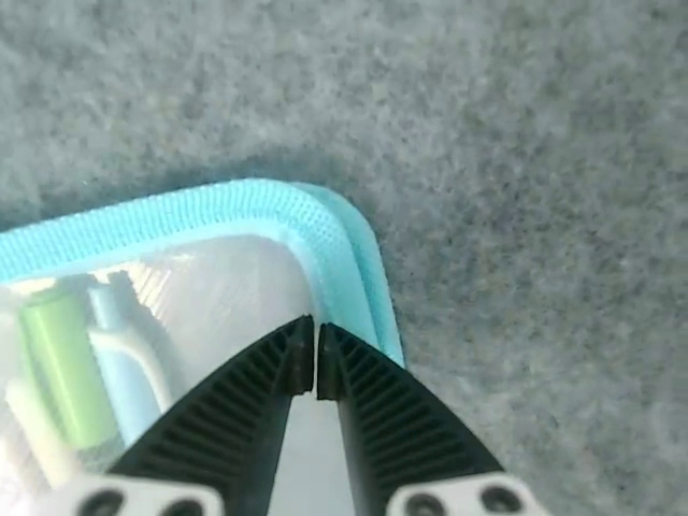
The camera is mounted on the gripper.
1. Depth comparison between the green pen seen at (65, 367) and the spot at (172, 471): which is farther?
the green pen seen at (65, 367)
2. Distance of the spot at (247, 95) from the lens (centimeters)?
10.5 centimeters
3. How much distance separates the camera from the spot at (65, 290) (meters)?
0.120 meters
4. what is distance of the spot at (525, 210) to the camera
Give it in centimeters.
11.3 centimeters
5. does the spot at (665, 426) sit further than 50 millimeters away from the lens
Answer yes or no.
yes
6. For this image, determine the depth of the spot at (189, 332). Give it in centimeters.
12.9 centimeters
